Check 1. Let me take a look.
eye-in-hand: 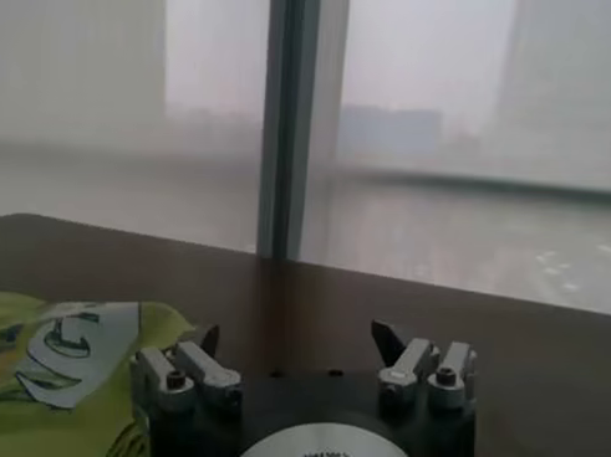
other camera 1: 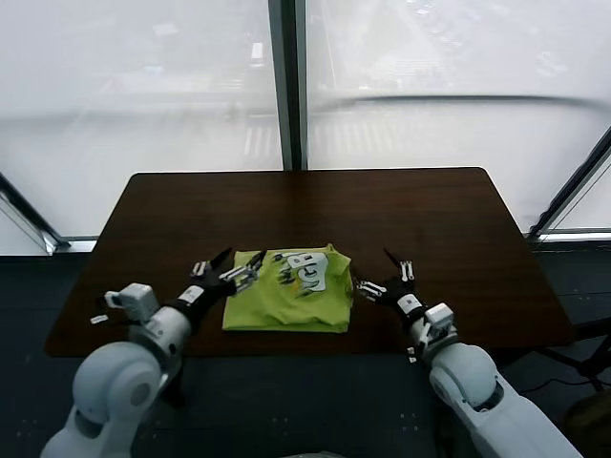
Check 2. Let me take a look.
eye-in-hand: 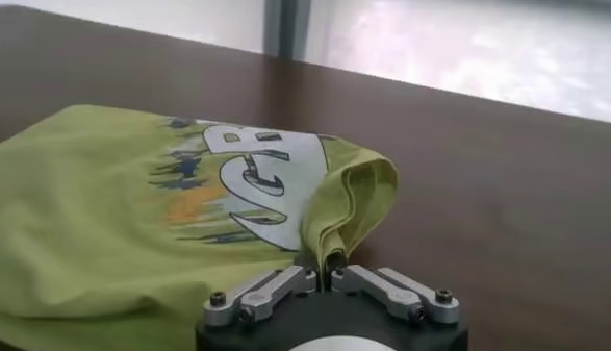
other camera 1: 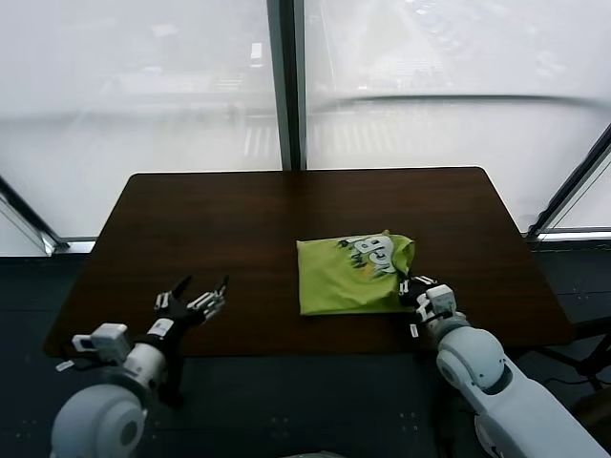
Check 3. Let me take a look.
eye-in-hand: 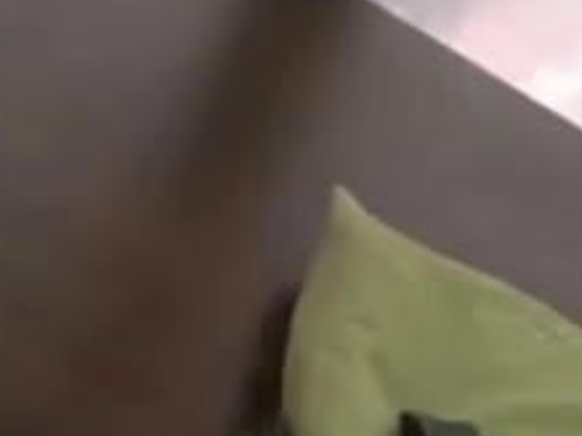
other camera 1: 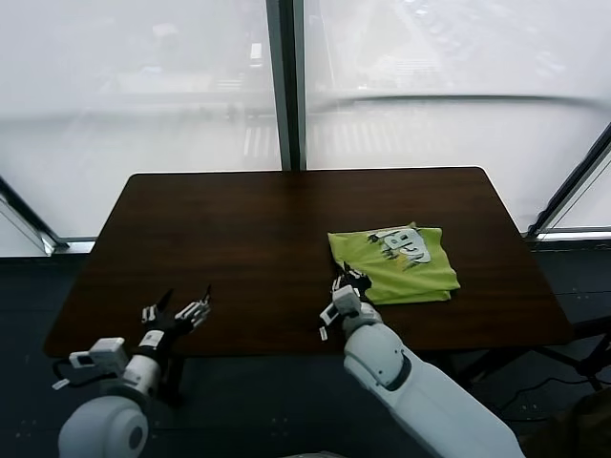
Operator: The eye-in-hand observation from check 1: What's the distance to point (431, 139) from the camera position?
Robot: 79.0 cm.
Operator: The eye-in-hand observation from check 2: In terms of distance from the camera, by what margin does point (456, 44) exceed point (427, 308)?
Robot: 55.0 cm.
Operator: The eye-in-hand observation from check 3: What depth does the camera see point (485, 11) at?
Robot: 73.9 cm.
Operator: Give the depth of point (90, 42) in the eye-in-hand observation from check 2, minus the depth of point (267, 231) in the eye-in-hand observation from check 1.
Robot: -27.0 cm.
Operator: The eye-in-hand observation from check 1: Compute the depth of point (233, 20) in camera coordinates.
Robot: 83.0 cm.
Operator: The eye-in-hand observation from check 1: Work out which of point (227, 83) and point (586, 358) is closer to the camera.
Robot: Point (586, 358).
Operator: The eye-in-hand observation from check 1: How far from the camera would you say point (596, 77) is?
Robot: 70.8 cm.
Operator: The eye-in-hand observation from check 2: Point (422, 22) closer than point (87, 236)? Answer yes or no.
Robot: No.
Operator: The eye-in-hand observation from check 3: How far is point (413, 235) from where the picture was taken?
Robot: 36.3 cm.
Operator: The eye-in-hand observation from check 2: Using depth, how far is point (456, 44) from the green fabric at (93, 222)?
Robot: 71.3 cm.
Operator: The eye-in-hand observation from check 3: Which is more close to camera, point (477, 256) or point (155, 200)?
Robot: Point (155, 200).
